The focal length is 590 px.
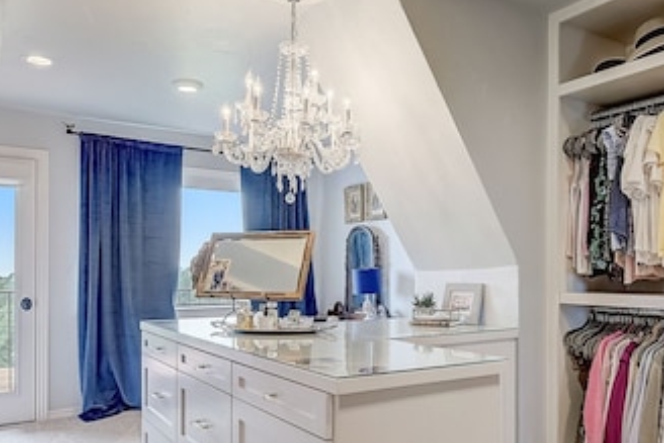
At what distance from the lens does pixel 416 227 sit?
308 centimetres

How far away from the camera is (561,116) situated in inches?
106

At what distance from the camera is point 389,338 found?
2.24 meters

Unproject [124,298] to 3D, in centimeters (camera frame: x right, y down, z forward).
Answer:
(-157, 61, 460)

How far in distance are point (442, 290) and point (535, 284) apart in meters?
0.55

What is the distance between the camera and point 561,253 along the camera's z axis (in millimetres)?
2642

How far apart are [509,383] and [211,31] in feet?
7.00

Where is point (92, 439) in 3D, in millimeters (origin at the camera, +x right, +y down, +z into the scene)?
(-1576, 1458, 3902)

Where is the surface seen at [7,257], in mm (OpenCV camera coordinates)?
(-2316, 283, 4409)

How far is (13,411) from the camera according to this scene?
4.32m

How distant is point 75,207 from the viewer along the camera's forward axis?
4.63m

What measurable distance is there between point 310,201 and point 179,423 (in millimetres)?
3269

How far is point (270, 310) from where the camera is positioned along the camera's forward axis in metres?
2.41

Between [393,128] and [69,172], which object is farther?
[69,172]

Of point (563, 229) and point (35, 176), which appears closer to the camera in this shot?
point (563, 229)

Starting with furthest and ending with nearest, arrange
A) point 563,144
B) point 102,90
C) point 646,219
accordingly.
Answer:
point 102,90 → point 563,144 → point 646,219

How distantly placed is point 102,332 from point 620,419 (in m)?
3.68

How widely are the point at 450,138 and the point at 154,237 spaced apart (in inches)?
118

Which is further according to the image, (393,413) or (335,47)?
(335,47)

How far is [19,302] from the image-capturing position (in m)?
4.40

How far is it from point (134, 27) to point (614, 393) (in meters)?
2.70

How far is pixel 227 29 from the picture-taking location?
291cm

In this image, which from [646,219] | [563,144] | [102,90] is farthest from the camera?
[102,90]
